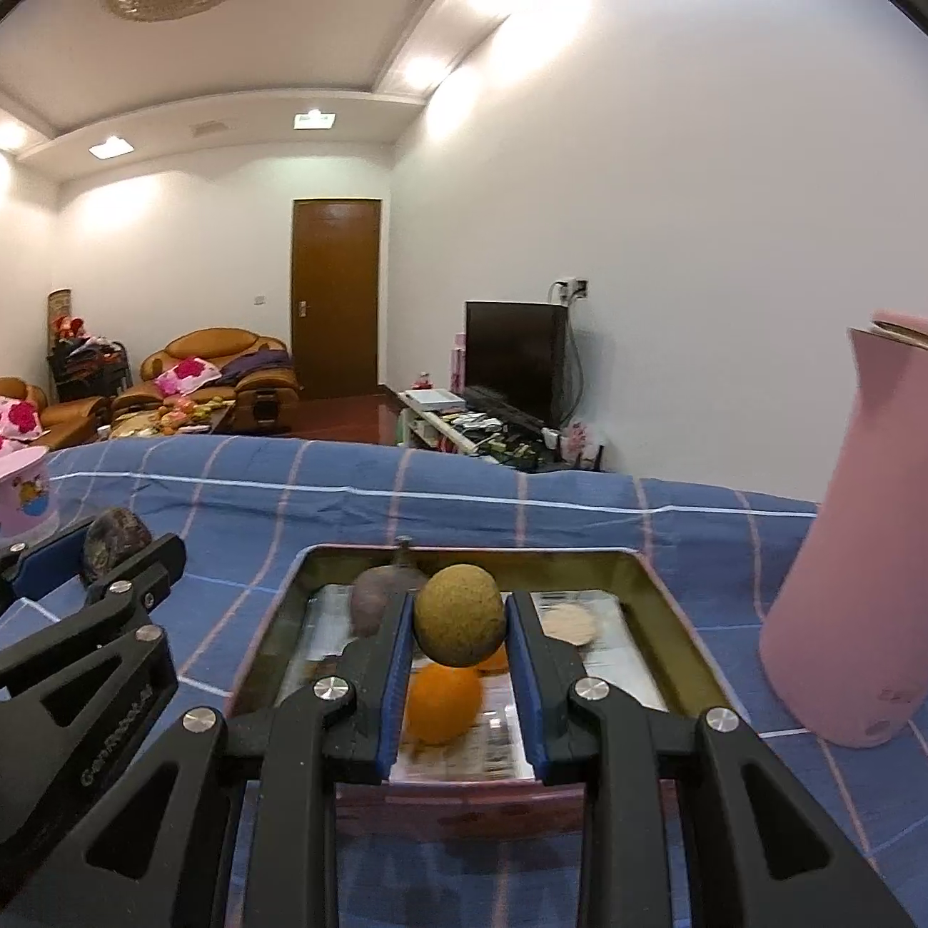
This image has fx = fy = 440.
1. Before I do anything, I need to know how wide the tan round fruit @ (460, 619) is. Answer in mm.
About 23 mm, judging by the image.
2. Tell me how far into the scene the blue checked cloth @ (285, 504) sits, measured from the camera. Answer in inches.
12.6 in, roughly.
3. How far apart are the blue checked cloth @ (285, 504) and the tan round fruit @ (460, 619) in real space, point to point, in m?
I get 0.250 m.
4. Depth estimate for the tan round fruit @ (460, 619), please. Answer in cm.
I'd estimate 10.7 cm.
